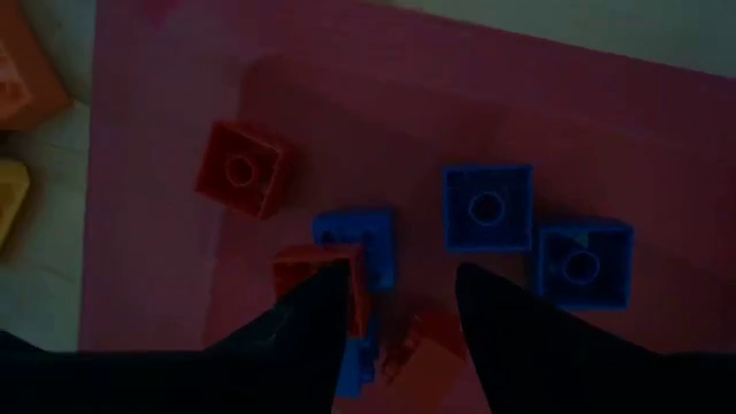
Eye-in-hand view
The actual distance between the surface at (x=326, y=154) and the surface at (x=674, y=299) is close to 16 cm.
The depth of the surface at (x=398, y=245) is 17 cm.
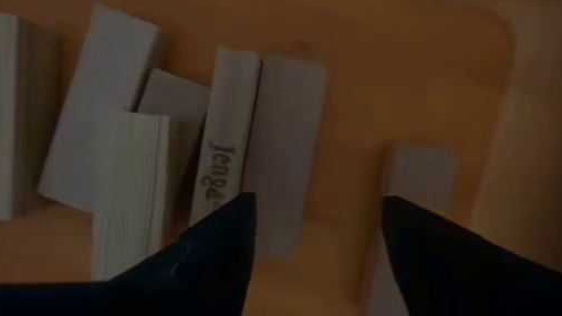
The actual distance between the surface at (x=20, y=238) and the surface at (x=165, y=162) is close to 9 cm.
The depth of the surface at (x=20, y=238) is 16 cm.
